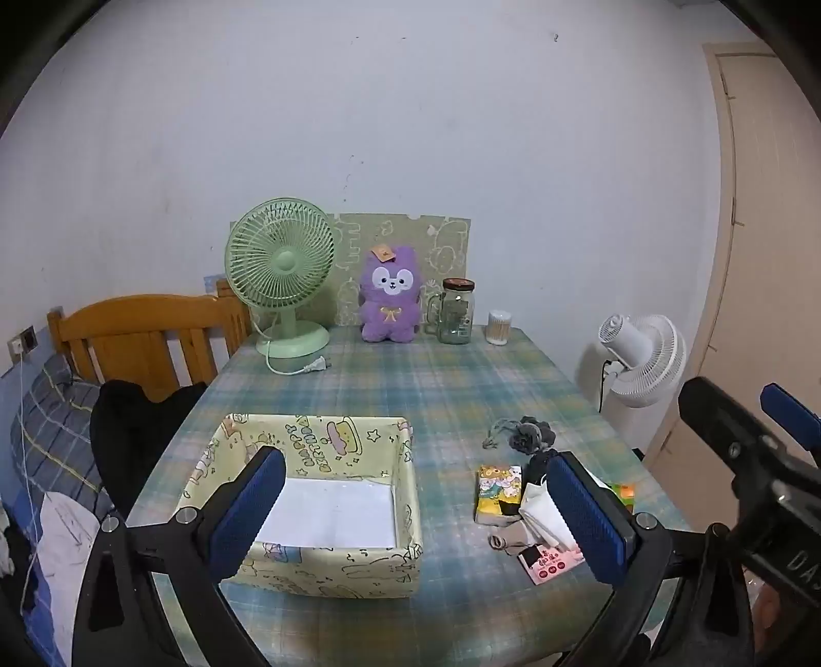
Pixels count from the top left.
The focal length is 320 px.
In pixel coordinates with the origin at the top-left and y increasing downward, which has the smaller y value: the green desk fan at pixel [280, 246] or the white floor fan at pixel [648, 348]?
Answer:
the green desk fan
If the robot kept only the left half of the image, would the white floor fan at pixel [648, 348] still be visible?
Answer:
no
Which of the purple plush toy or the white floor fan at pixel [648, 348] could be slid right, as the camera sees it, without getting any closer to the other?
Answer:
the white floor fan
Is the green desk fan at pixel [280, 246] lost if only the right half of the frame is kept?
Answer:
yes
